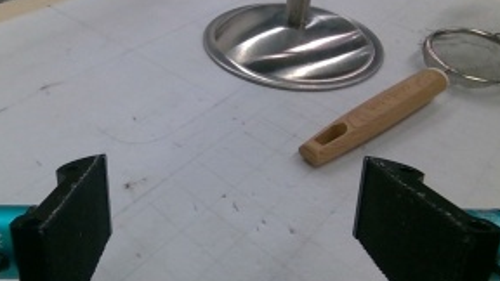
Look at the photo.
Input: Which way, up or down in the image, would the polished steel stand seen at (289, 45) have to slide to end up at the handle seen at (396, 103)?
Output: Down
Input: Is the handle to the left or right of the polished steel stand seen at (289, 45) in the image?
Output: Right
Input: Is the width of the handle too great for fingers that open to 1.1 cm? True or false?
Output: True
